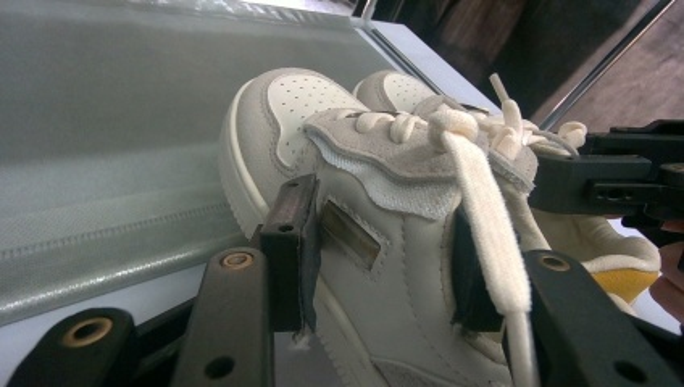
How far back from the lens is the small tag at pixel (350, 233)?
9.5 centimetres
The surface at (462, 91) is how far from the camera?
42.9 centimetres
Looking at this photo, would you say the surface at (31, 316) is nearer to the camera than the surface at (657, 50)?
yes
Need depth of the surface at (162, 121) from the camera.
21.0 centimetres
